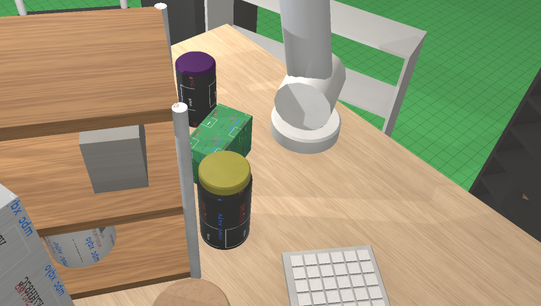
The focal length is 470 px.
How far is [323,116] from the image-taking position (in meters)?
0.744

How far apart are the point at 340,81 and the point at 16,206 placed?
533 millimetres

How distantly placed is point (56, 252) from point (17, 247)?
0.655ft

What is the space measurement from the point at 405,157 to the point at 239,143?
29.5cm

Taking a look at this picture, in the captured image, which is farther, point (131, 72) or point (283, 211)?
point (283, 211)

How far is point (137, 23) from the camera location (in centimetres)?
50.9

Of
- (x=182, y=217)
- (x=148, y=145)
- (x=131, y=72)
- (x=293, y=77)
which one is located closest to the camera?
(x=131, y=72)

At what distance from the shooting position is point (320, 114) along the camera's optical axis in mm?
742

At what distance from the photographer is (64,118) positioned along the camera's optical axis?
0.400m

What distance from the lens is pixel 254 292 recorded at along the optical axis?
62.5cm

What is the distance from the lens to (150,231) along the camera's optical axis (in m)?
0.663

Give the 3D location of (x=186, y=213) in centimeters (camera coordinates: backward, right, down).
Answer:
(-52.3, -9.3, 6.8)

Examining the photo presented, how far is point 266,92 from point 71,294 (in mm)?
503

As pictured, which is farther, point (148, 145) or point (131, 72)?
point (148, 145)

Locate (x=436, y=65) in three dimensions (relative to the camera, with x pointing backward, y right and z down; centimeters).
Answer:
(-257.0, 90.8, -47.6)

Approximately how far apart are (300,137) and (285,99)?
75mm

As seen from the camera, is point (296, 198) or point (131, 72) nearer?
point (131, 72)

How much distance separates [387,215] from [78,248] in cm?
44.4

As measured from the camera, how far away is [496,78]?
8.281 feet

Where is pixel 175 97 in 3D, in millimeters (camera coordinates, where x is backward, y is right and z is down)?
(-428, -87, -50)

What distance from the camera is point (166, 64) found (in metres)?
0.462

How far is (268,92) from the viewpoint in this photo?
918 mm

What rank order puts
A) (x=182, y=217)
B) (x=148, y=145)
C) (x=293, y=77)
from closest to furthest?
(x=148, y=145), (x=182, y=217), (x=293, y=77)
